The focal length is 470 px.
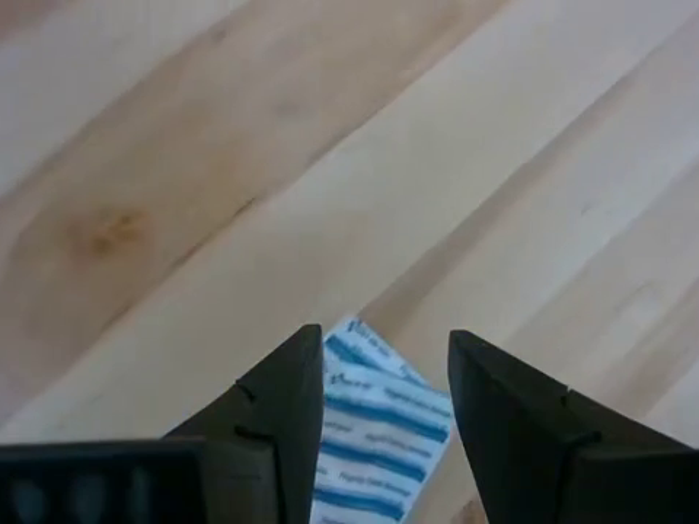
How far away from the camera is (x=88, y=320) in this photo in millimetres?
124

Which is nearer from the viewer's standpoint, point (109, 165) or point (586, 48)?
point (109, 165)

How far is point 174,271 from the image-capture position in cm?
12.9

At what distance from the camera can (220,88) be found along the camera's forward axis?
0.123 metres

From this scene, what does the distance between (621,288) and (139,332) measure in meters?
0.172

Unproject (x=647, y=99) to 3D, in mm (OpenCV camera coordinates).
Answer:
(106, -58, 166)

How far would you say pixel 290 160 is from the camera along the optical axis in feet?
0.434

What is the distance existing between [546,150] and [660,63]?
0.179 ft

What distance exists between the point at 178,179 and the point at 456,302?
9.5 centimetres

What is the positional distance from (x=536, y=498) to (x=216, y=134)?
0.357 feet

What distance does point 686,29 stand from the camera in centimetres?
16.5

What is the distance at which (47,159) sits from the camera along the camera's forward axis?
0.374 ft

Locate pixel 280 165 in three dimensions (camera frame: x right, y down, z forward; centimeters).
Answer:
(-1.9, -2.7, 13.2)

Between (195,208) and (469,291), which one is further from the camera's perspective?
(469,291)

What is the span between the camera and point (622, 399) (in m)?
0.196

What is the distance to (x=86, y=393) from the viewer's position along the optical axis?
0.128m

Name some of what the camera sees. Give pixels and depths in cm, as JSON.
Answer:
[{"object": "white-blue sachet", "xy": [374, 427], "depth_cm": 15.9}]
